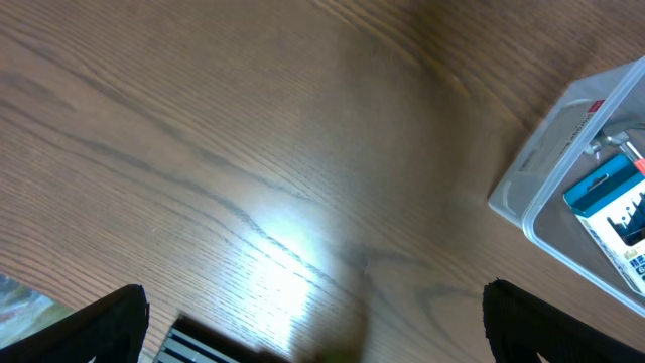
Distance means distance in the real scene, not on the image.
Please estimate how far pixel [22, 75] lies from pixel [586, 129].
55.7 cm.

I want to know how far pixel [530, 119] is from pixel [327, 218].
24.6 cm.

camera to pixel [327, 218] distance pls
37.2 cm.

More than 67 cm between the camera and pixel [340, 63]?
Nope.

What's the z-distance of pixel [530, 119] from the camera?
35.1 cm.

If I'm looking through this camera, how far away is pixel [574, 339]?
6.3 cm.

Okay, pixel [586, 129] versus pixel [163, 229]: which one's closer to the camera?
Pixel [586, 129].

